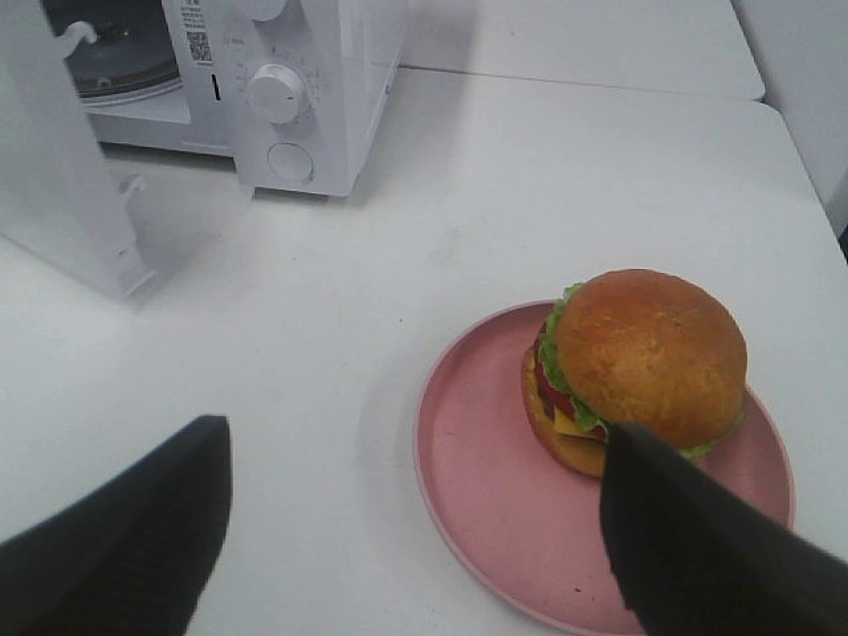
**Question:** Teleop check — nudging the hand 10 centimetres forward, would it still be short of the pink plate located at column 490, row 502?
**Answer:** Yes

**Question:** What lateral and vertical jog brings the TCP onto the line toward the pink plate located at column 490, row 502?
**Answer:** Right 4.0 centimetres and down 16.5 centimetres

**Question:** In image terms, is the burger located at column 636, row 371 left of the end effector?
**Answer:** No

